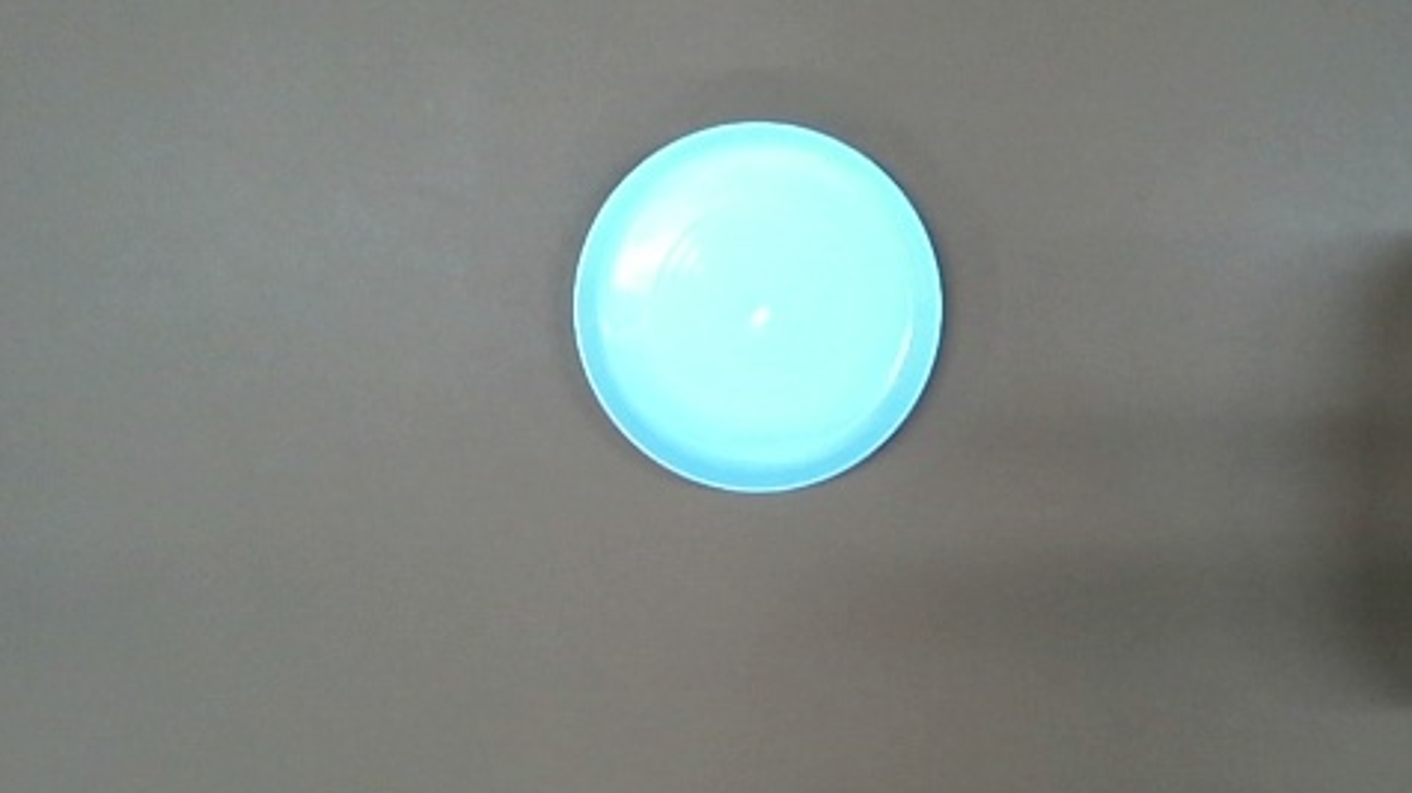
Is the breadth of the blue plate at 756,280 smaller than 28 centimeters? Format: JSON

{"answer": true}

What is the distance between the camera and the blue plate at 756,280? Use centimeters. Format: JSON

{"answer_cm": 58.9}

